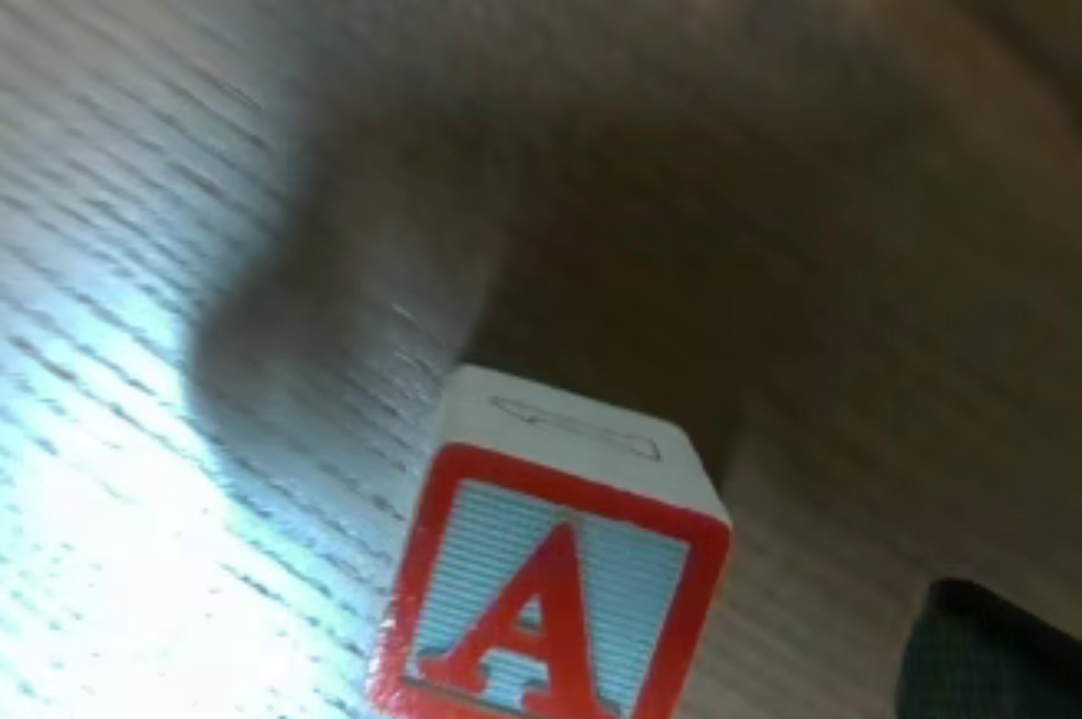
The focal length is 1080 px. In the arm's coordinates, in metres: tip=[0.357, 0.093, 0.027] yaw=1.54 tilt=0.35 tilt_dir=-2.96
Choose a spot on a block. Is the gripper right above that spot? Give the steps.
Block: pixel (565, 555)
Spot straight below the gripper: (393, 602)
Error right in the picture ~ 0.016 m
Error up in the picture ~ 0.005 m
Picture right, in the arm's axes = (cos(yaw), sin(yaw)) = (cos(1.54), sin(1.54)) = (0.031, 1.000)
Picture up, in the arm's axes = (-sin(yaw), cos(yaw)) = (-1.000, 0.031)
Move = error right * picture right + error up * picture up = 0.016 * (0.031, 1.000) + 0.005 * (-1.000, 0.031) = (-0.005, 0.016) m
Target = tip + move = (0.357, 0.093) + (-0.005, 0.016) = (0.352, 0.109) m
Length of the move = sqrt((-0.005)**2 + 0.016**2) = 0.017 m
Lined up (within 0.02 m)? 0.017 < 0.02, so yes
